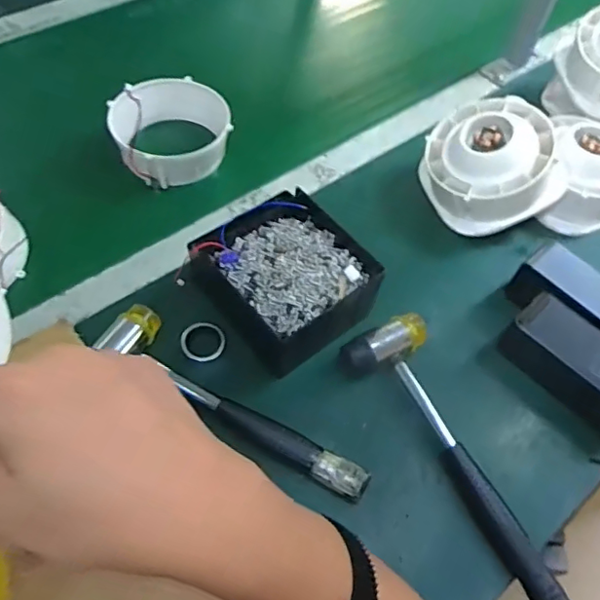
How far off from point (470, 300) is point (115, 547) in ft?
1.45

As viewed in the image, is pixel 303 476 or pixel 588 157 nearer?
pixel 303 476

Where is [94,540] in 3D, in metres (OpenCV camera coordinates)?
(-0.076, 0.089, 0.209)

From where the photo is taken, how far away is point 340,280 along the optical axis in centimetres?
49.9

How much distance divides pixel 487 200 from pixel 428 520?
324 mm

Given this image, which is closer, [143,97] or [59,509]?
[59,509]

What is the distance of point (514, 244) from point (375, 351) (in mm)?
229

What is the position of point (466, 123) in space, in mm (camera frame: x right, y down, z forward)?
(176, -187, 597)

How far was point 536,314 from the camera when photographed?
50.9 centimetres

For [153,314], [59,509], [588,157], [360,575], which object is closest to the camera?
[59,509]

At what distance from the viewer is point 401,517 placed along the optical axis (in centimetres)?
44.9

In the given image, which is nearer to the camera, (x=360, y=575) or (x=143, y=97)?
(x=360, y=575)

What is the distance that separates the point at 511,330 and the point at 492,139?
19.8cm

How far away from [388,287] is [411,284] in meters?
0.03

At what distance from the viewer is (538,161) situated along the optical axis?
1.872ft

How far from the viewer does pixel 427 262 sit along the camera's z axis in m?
0.60

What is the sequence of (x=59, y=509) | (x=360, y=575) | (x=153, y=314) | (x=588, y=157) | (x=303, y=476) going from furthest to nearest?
1. (x=588, y=157)
2. (x=153, y=314)
3. (x=303, y=476)
4. (x=360, y=575)
5. (x=59, y=509)

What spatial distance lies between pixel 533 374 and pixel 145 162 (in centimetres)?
43.5

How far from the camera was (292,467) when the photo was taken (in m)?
0.45

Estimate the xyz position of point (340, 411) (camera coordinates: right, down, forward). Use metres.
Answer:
(0.035, 0.097, 0.489)

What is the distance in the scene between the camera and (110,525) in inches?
8.27

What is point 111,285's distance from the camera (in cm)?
54.6

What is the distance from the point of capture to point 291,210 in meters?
0.54
